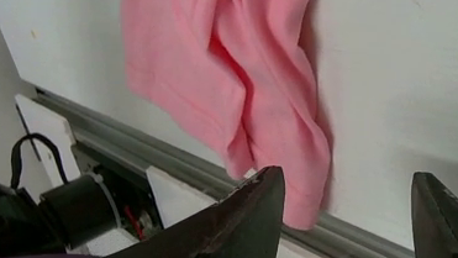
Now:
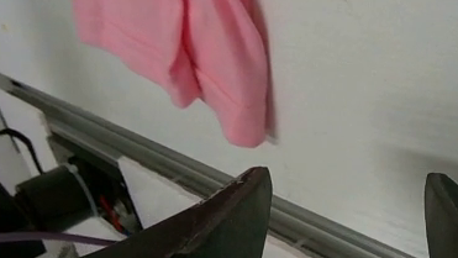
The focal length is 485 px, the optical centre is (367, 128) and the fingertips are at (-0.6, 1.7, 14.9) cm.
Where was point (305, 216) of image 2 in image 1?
[348, 232]
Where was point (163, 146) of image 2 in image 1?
[194, 155]
